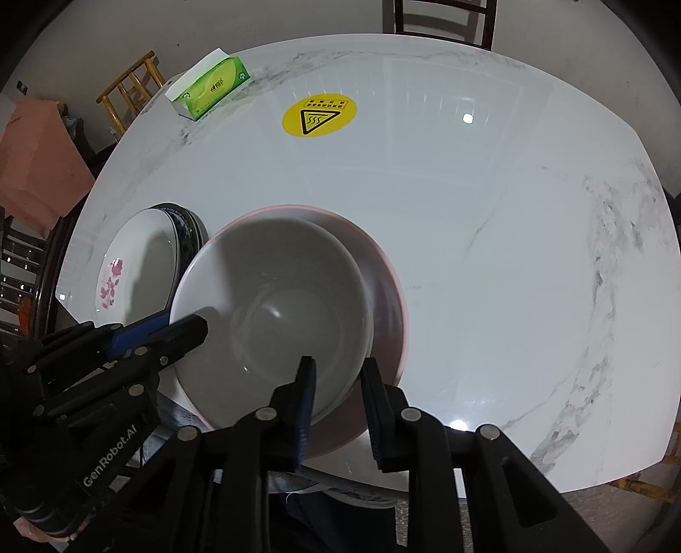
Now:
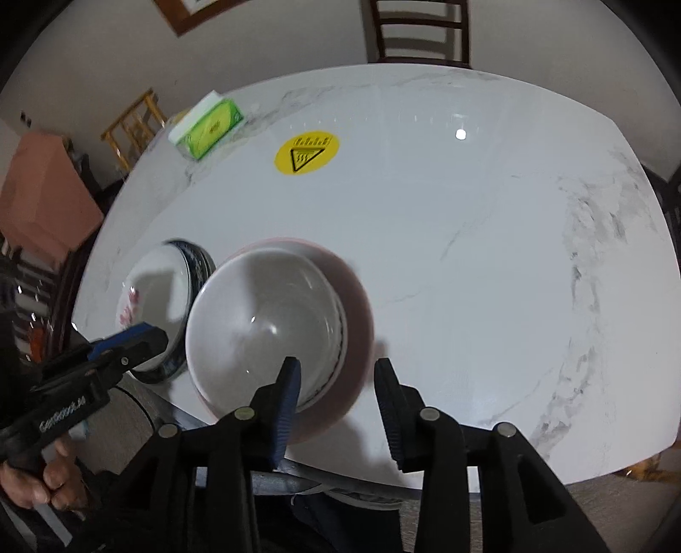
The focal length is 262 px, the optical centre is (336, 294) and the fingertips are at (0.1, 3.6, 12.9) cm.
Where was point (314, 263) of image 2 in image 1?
[332, 234]
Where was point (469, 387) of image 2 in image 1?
[479, 391]
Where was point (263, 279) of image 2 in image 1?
[266, 253]
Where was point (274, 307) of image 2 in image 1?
[278, 288]
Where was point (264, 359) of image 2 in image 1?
[264, 348]
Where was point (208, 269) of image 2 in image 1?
[199, 239]
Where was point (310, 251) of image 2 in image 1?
[325, 220]
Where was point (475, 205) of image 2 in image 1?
[495, 197]
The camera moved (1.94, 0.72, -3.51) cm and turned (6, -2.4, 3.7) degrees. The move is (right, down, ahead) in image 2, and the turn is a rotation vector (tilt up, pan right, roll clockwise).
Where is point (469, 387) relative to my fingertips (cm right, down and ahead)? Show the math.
In image 1: (479, 391)
Lens distortion: too large to triangulate
Depth by eye ≈ 19.8 cm
Right of the camera ≈ 11.7 cm
Down from the camera ≈ 8.2 cm
Offset = (right, down, depth) - fingertips = (11.7, 8.2, 19.8) - (0.1, 3.6, 12.9) = (11.6, 4.6, 6.9) cm
Is that point where the fingertips would close? no
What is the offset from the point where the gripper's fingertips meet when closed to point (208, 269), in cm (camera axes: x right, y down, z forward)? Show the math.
In image 1: (199, 239)
Lens distortion: too large to triangulate
Depth by eye ≈ 28.0 cm
Right of the camera ≈ -14.9 cm
Down from the camera ≈ -2.8 cm
Offset = (right, down, depth) - fingertips = (-14.9, -2.8, 28.0) - (0.1, 3.6, 12.9) = (-15.0, -6.4, 15.1) cm
Is that point where the fingertips would close? no
